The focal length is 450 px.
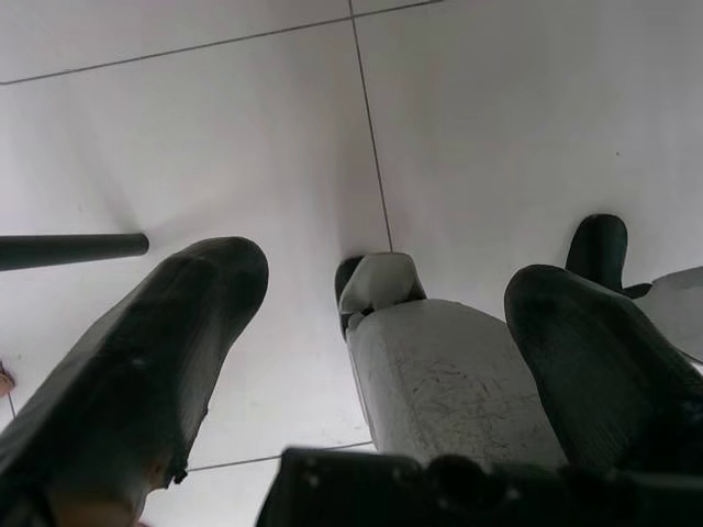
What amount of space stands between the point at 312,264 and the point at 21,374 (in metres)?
0.408

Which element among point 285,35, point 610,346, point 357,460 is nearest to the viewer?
point 357,460

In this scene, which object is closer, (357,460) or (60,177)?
(357,460)

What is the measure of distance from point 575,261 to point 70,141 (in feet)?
2.168

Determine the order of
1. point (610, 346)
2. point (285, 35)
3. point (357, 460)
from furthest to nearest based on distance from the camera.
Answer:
1. point (285, 35)
2. point (610, 346)
3. point (357, 460)

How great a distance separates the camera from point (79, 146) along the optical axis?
1.812 ft

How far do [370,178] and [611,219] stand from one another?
0.313m

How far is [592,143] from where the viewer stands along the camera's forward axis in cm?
56.8

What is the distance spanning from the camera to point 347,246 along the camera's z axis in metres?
0.569

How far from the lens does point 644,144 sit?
1.870 ft

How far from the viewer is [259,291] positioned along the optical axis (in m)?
0.097

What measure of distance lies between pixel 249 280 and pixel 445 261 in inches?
19.84

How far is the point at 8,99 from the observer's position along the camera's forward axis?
1.799ft

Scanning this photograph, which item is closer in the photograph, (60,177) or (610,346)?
(610,346)

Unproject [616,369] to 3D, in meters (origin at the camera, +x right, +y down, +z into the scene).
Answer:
(0.040, 0.016, 0.068)

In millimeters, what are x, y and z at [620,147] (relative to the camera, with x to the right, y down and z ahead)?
(340, -151, 569)

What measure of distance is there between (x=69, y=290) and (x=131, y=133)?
21.8cm

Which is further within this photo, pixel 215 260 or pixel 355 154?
pixel 355 154

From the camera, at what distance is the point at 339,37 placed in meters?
0.544

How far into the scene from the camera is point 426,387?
0.448 ft

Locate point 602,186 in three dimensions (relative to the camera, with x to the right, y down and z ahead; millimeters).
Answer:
(319, -102, 573)

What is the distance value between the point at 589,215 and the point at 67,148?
0.669 m

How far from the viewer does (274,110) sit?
552 millimetres
